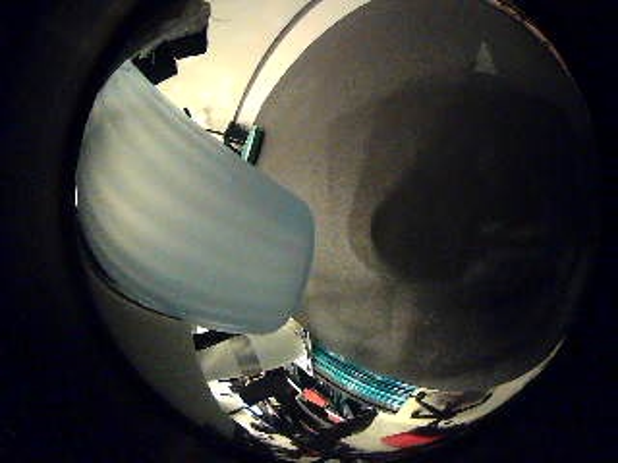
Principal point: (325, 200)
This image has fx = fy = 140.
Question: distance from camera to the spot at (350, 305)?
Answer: 4.6 inches

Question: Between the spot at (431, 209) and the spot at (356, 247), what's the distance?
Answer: 2.8 inches

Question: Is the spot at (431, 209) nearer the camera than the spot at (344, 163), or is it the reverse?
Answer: the spot at (431, 209)

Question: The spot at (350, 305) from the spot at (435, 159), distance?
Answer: 5.7 inches

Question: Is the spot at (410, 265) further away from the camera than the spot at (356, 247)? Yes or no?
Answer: no

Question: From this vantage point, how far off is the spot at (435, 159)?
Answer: 3.7 inches

